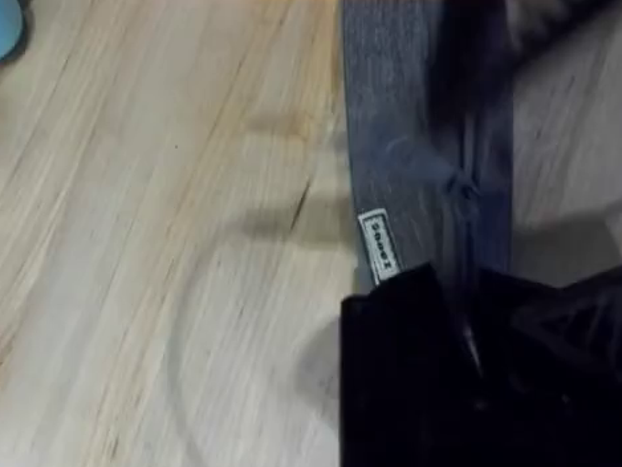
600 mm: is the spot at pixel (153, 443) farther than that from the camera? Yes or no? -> no
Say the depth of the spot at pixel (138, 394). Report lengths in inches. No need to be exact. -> The spot at pixel (138, 394) sits about 11 in away.
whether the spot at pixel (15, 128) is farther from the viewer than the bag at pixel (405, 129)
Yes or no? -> yes
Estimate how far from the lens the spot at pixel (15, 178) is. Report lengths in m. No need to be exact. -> I'd estimate 0.31 m.
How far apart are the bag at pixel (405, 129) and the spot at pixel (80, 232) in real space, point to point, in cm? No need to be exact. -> 20 cm
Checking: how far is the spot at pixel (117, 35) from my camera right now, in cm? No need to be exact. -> 31 cm.
